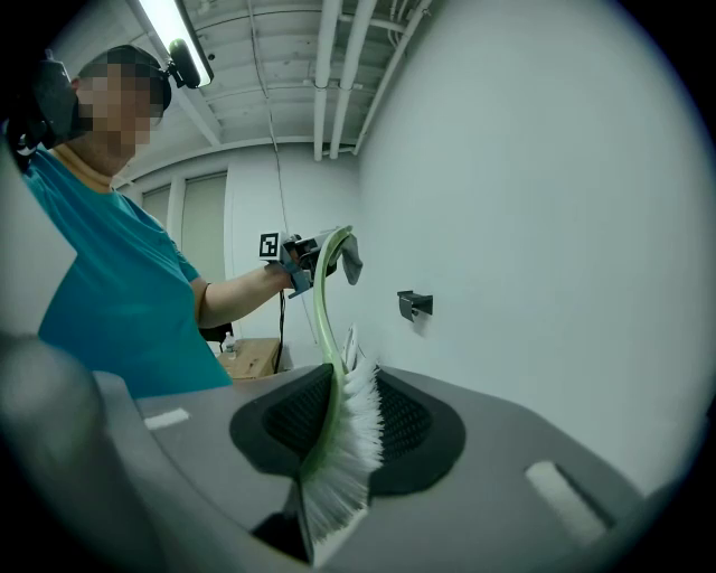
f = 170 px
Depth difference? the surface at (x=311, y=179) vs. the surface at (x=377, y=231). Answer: Approx. 1.1 ft
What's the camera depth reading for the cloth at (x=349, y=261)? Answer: Approx. 1.3 ft
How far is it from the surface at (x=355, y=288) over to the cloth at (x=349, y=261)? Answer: Approx. 4.8 ft
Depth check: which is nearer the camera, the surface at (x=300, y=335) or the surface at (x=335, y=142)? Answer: The surface at (x=335, y=142)
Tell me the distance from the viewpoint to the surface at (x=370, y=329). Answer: Approx. 5.5 ft
